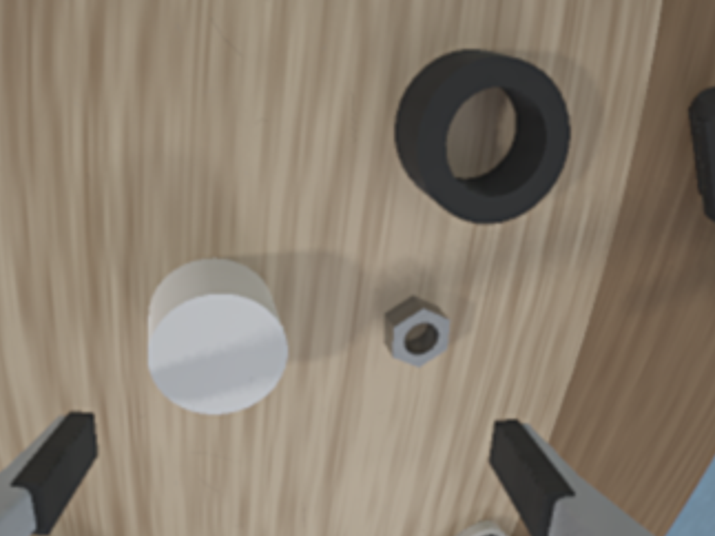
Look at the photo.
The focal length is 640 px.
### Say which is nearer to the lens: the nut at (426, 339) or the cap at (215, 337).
cap

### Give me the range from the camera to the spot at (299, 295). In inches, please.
7.9

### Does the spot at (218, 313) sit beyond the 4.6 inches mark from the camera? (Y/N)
Y

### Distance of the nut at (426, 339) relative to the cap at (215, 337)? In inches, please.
3.0

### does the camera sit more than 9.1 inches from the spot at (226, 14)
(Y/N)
N

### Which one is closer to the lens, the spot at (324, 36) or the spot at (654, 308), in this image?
spot at (324, 36)

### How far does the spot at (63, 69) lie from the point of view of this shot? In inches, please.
6.0

